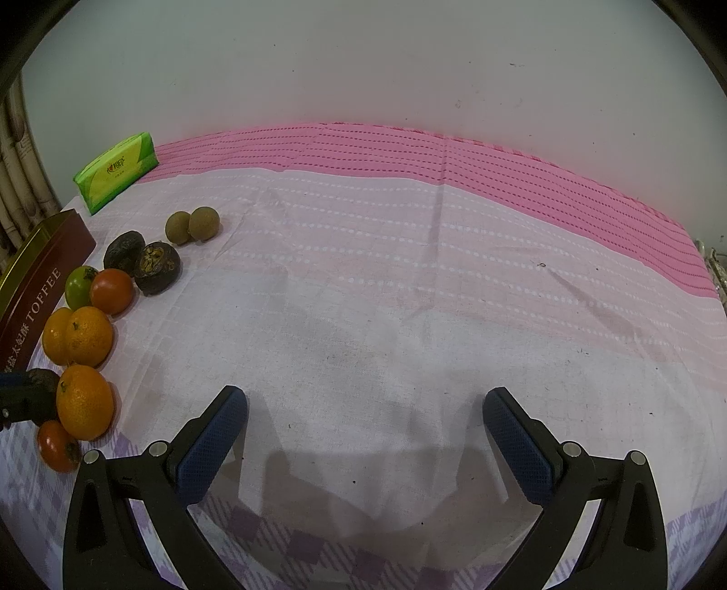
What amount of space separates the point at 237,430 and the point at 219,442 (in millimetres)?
17

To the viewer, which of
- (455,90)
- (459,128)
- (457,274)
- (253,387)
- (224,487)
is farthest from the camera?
(459,128)

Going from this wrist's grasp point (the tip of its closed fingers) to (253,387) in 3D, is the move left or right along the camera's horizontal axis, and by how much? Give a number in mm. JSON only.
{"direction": "left", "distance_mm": 51}

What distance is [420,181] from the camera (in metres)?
0.22

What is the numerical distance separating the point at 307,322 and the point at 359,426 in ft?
0.19

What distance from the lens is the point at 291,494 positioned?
0.290ft

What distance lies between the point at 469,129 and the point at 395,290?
0.919 ft

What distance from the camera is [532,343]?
12.6cm

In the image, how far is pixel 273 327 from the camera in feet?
0.44

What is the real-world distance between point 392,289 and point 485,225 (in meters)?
0.09

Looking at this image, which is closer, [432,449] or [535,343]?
[432,449]

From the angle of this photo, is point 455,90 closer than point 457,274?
No

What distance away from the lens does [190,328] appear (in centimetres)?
13.3

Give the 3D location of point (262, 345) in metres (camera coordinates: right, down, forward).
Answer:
(-0.049, 0.018, 0.128)

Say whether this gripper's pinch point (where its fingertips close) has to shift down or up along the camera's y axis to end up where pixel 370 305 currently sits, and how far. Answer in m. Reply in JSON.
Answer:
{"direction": "up", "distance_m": 0.038}

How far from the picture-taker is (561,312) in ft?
0.45

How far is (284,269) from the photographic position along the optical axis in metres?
0.16

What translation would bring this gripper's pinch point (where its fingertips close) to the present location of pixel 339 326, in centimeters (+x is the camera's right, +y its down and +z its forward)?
(-1.4, -2.8, 0.5)

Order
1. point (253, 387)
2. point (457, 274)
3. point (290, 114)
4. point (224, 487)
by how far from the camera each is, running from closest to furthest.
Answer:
point (224, 487)
point (253, 387)
point (457, 274)
point (290, 114)

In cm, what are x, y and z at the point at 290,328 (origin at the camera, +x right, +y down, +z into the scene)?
(-3.7, 1.0, 13.4)

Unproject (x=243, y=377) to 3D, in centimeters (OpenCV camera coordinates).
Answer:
(-5.6, 3.2, 11.8)

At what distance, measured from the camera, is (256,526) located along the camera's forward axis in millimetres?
79

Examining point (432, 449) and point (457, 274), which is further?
point (457, 274)

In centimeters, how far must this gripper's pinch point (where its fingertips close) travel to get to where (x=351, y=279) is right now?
5.7

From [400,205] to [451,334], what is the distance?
11.1cm

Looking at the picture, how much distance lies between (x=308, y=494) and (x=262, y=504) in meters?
0.02

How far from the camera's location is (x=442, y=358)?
0.12 meters
